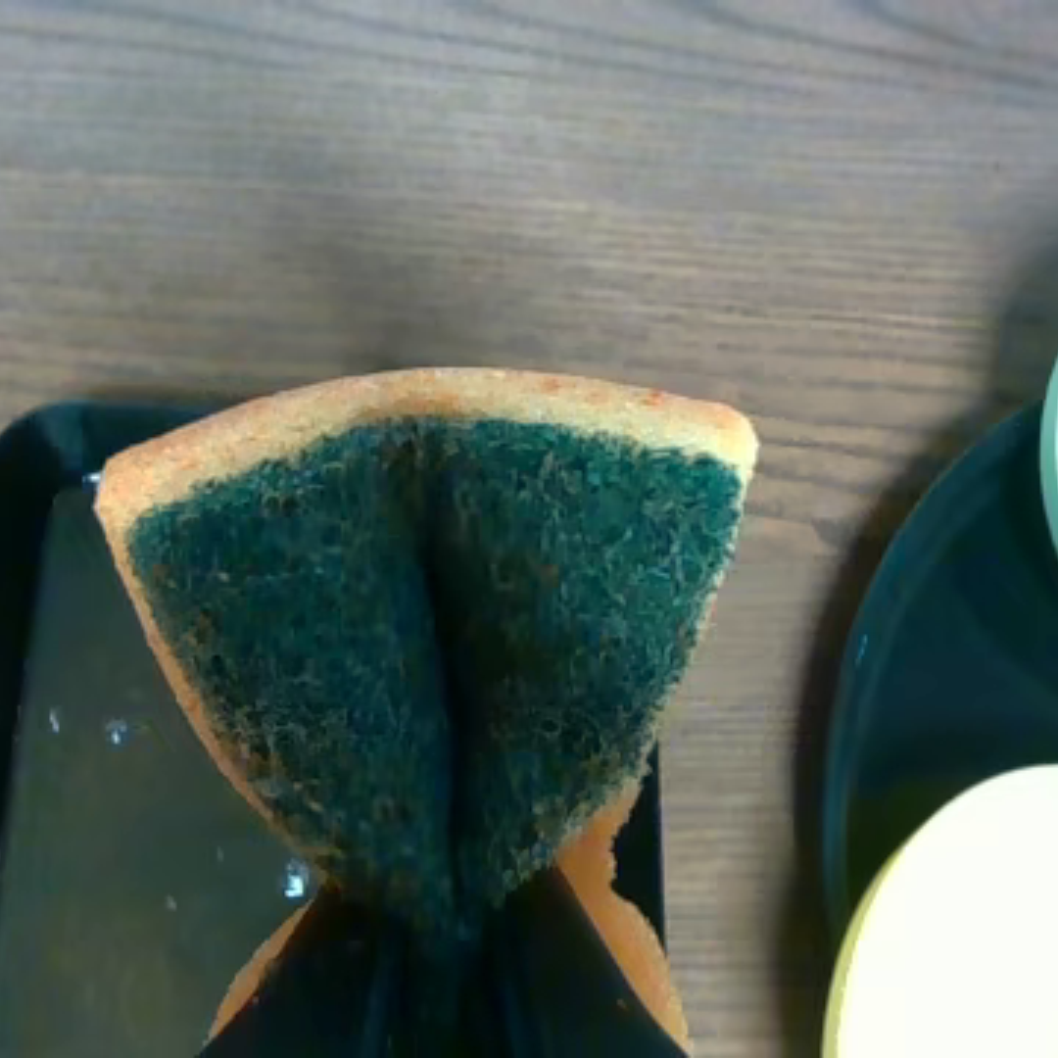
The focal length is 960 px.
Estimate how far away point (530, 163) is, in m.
0.352
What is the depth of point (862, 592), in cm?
32.0
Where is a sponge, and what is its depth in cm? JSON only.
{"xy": [424, 545], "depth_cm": 7.8}
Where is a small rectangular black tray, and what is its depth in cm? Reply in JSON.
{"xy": [104, 883], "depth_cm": 26.5}
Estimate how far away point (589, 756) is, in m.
0.077
